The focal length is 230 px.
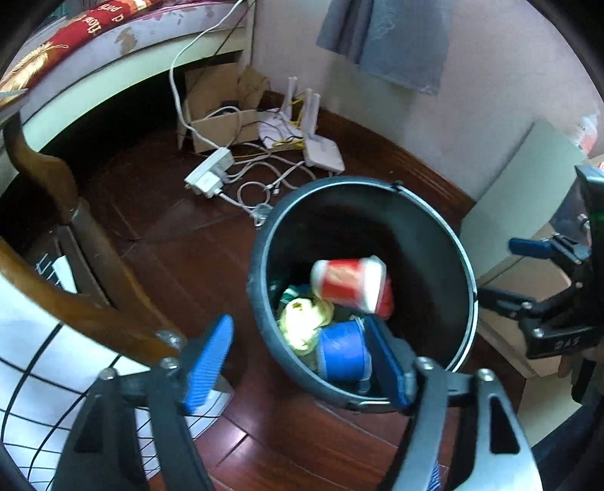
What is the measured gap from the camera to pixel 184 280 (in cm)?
42.2

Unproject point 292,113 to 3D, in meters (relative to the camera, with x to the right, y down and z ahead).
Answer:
(-0.011, -0.523, 0.719)

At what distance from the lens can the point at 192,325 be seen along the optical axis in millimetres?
383

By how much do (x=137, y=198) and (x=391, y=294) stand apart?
64.0 centimetres

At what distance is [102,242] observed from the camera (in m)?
0.339

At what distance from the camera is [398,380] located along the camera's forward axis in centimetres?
6.8

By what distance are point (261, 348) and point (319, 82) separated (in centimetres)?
78.7

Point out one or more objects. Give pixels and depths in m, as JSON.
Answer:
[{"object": "red cup", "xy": [349, 285], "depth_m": 0.271}, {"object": "blue cup", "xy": [342, 355], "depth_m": 0.249}, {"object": "black bin", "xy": [446, 241], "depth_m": 0.236}]

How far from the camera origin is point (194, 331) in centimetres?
37.8

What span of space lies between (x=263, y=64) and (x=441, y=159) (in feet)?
2.351

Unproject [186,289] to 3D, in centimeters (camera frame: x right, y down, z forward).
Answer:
(-21.2, 6.2, 41.4)

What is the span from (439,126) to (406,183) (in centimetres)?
21.7

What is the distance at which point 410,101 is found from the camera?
1.590 feet

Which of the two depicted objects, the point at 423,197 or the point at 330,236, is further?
the point at 423,197

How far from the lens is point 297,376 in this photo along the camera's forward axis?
14.8 cm

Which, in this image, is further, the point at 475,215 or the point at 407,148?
the point at 407,148

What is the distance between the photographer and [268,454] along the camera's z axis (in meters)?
0.286

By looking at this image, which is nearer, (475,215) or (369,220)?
(369,220)
